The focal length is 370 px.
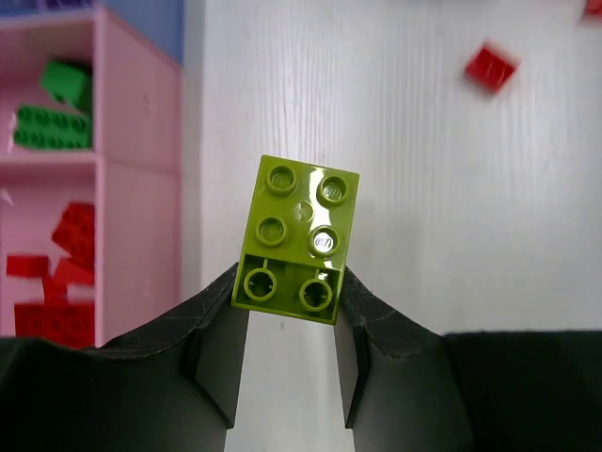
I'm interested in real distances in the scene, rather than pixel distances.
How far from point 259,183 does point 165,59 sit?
0.562 ft

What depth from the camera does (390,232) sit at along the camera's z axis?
22.7cm

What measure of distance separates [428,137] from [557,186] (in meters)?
0.077

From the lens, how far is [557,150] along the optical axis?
0.678 ft

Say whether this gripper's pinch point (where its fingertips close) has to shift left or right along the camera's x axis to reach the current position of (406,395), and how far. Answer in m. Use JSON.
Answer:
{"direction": "right", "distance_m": 0.020}

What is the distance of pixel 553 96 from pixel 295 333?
8.21 inches

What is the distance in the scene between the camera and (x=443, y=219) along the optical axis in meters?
0.221

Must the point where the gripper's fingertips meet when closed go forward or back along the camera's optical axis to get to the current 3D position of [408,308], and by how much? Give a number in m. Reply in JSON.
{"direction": "forward", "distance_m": 0.077}

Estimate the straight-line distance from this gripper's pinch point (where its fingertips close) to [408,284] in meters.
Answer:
0.105

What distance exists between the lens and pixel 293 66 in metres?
0.238

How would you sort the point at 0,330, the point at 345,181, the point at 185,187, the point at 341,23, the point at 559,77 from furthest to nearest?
1. the point at 0,330
2. the point at 185,187
3. the point at 341,23
4. the point at 559,77
5. the point at 345,181

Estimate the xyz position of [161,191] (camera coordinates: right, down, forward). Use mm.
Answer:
(-92, -25, 236)

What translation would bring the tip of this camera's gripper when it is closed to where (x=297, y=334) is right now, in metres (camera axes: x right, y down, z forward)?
(0.002, 0.052, 0.092)

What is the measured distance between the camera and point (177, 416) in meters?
0.067

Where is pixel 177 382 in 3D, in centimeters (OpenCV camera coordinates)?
(-2.3, 2.8, 6.7)

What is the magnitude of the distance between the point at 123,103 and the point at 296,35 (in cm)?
11.6

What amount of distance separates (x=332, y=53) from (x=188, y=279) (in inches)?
7.04

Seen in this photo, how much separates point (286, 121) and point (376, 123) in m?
0.058

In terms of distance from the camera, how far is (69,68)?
0.235 m

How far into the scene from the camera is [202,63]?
0.252 m

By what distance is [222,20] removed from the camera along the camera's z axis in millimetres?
248

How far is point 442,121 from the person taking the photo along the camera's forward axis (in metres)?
0.219

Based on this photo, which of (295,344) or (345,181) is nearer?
(345,181)

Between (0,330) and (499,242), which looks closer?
(499,242)

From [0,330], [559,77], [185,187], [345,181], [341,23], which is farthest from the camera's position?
[0,330]

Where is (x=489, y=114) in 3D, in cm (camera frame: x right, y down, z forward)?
(10.9, -6.8, 21.4)

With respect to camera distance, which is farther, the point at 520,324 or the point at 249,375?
the point at 249,375
